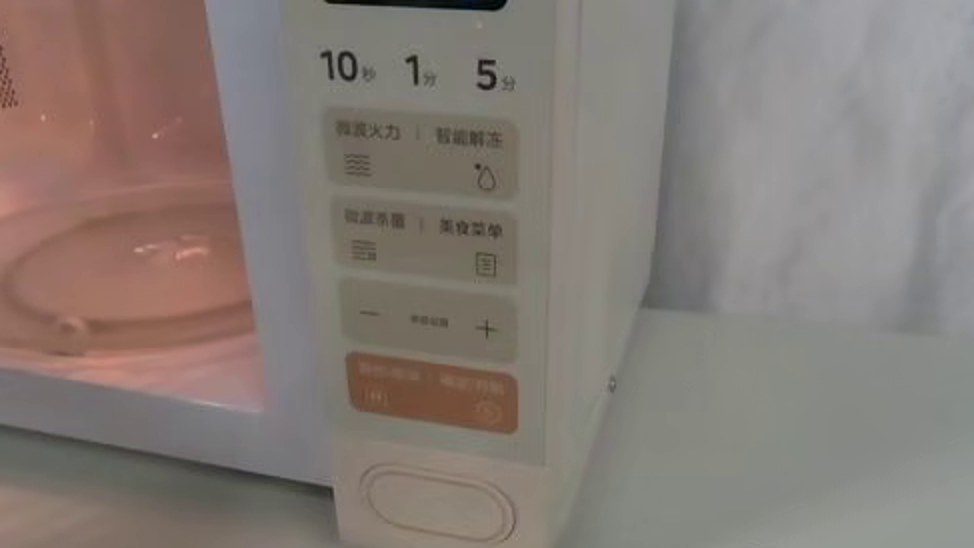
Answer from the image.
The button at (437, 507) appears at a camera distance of 27.8 centimetres.
